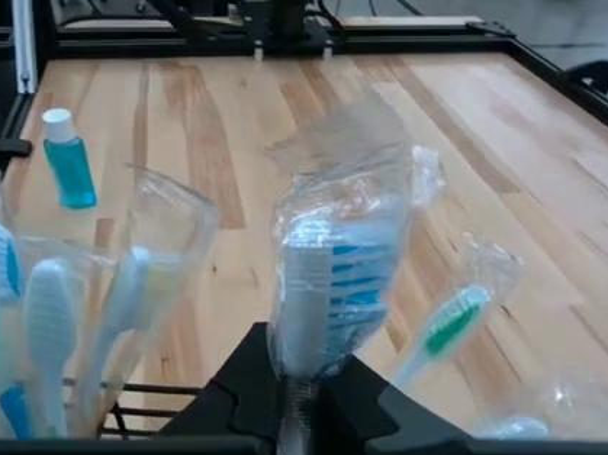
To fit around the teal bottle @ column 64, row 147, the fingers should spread 3cm.
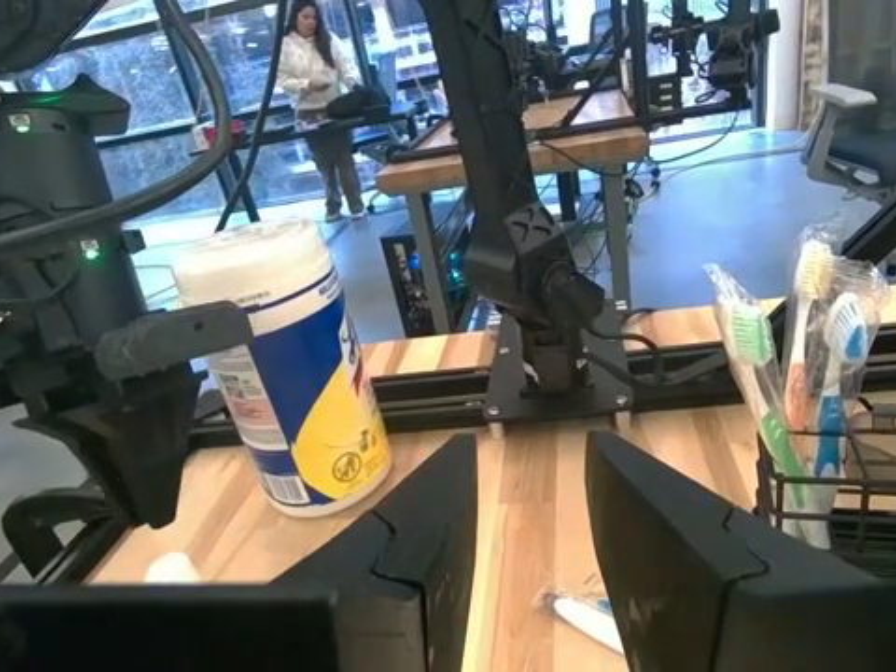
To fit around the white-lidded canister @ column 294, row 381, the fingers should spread 10cm.
